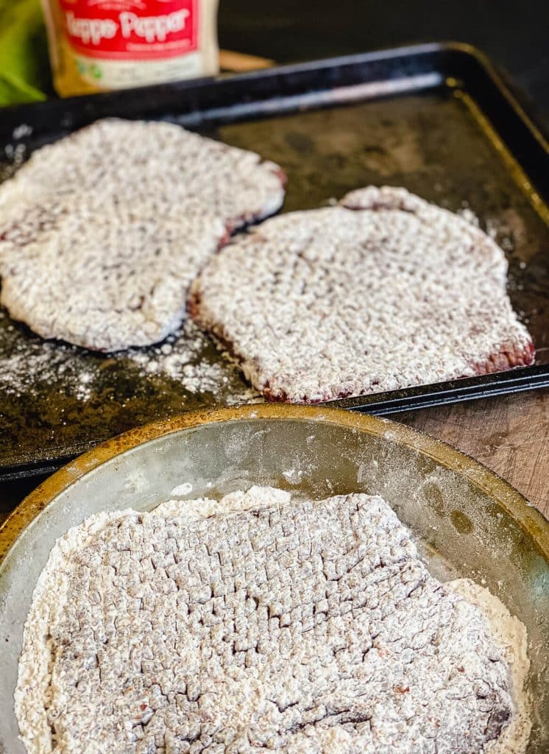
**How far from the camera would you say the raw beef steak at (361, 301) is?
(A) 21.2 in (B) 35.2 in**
A

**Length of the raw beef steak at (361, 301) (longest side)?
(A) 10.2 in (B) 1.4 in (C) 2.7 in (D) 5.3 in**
D

